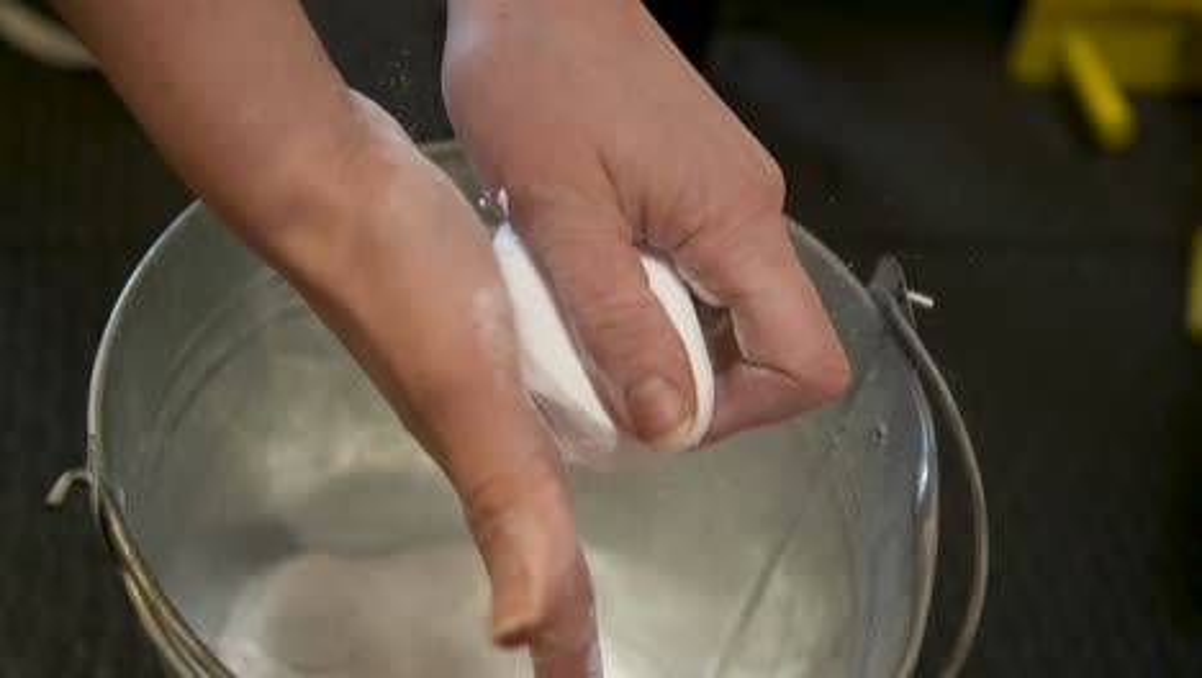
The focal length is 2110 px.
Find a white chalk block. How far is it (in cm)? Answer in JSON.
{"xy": [568, 368], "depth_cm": 51.2}
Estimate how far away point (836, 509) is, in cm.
64.7
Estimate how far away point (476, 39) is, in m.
0.555
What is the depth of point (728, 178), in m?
0.537
